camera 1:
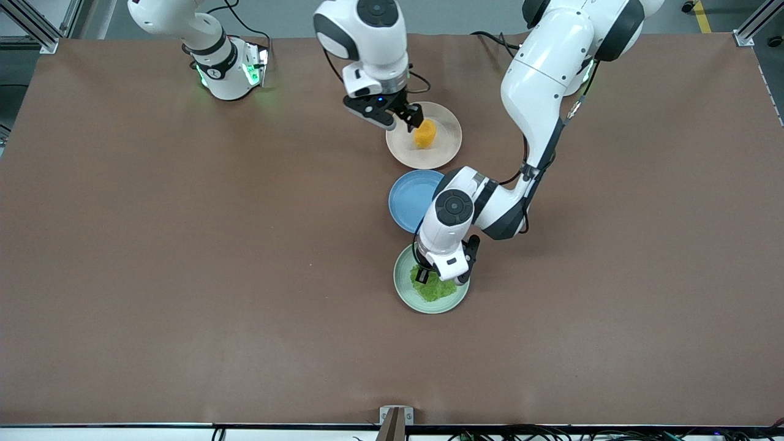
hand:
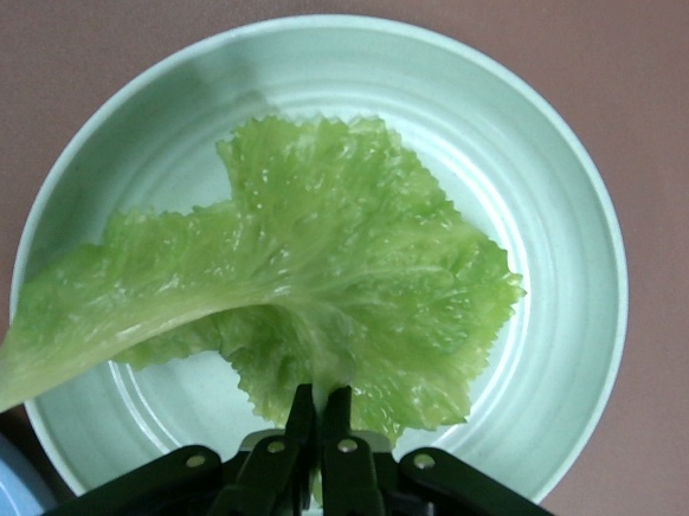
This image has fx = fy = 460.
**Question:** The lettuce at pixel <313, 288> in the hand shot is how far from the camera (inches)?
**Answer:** 5.7 inches

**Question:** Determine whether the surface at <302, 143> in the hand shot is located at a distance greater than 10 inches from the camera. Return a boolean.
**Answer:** False

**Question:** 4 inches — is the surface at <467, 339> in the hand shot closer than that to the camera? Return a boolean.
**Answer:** False

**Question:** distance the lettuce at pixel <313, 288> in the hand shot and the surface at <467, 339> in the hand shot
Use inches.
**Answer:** 2.2 inches

